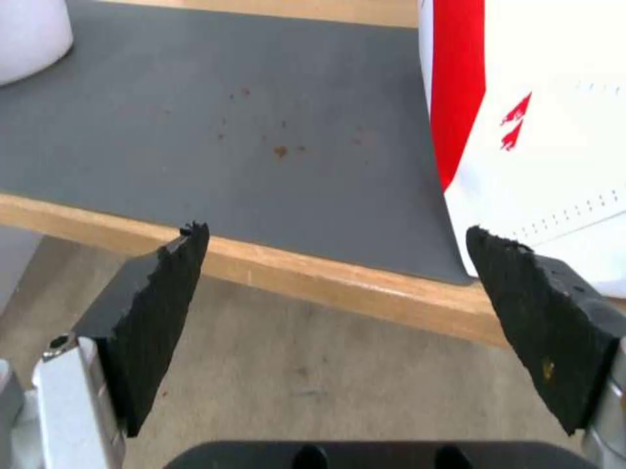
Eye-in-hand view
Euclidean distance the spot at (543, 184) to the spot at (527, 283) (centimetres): 12.4
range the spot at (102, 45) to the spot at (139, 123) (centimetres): 20.2
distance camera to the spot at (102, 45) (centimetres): 46.7
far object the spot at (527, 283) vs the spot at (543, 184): spot at (543, 184)
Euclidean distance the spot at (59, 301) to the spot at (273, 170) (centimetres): 126.7
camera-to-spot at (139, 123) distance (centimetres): 35.2
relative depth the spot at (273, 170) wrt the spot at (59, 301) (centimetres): -85.6
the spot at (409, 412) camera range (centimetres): 90.6
